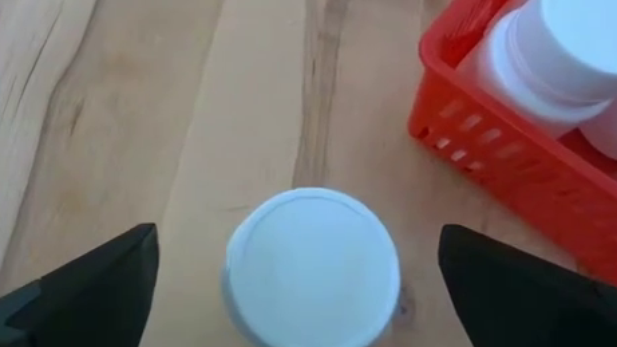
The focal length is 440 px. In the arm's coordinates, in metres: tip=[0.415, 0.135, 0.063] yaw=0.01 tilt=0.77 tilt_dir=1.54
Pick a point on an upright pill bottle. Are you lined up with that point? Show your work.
Upright pill bottle: at (312, 273)
Going straight down, the gripper lands at: (302, 243)
Error right in the picture ~ 0.000 m
Error up in the picture ~ -0.011 m
Picture right, in the arm's axes = (cos(yaw), sin(yaw)) = (cos(0.01), sin(0.01)) = (1.000, 0.010)
Picture up, in the arm's axes = (-sin(yaw), cos(yaw)) = (-0.010, 1.000)
Move = error right * picture right + error up * picture up = 0.000 * (1.000, 0.010) + (-0.011) * (-0.010, 1.000) = (0.000, -0.011) m
Goal = tip + move = (0.415, 0.135) + (0.000, -0.011) = (0.415, 0.124) m
Length of the move = sqrt(0.000**2 + (-0.011)**2) = 0.011 m
Lined up (within 0.02 m)? 0.011 < 0.02, so yes
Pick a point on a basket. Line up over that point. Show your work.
Basket: at (526, 164)
Going straight down, the gripper lands at: (302, 243)
Error right in the picture ~ 0.070 m
Error up in the picture ~ 0.026 m
Picture right, in the arm's axes = (cos(yaw), sin(yaw)) = (cos(0.01), sin(0.01)) = (1.000, 0.010)
Picture up, in the arm's axes = (-sin(yaw), cos(yaw)) = (-0.010, 1.000)
Move = error right * picture right + error up * picture up = 0.070 * (1.000, 0.010) + 0.026 * (-0.010, 1.000) = (0.070, 0.027) m
Goal = tip + move = (0.415, 0.135) + (0.070, 0.027) = (0.485, 0.162) m
Length of the move = sqrt(0.070**2 + 0.027**2) = 0.075 m
Lined up before the move (within 0.02 m)? 0.075 >= 0.02, so no
